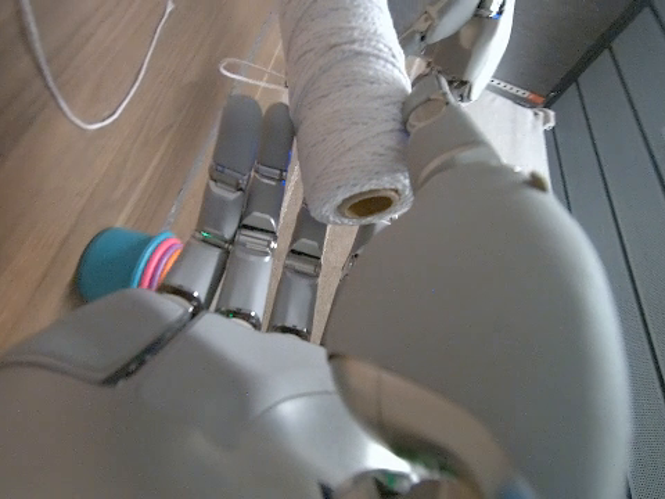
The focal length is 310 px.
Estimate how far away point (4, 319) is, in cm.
16.7
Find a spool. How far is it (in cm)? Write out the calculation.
Location: (348, 112)
Endpoints: (290, 116), (402, 103)
Apparent size = √((402 − 290)² + (116 − 103)²) = 113 px
Actual size ≈ 4.3 cm
Depth = focal length × actual size ÷ apparent size = 310 × 4.3 ÷ 113 = 11.8 cm
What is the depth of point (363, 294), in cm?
6.9
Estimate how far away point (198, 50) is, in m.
0.306
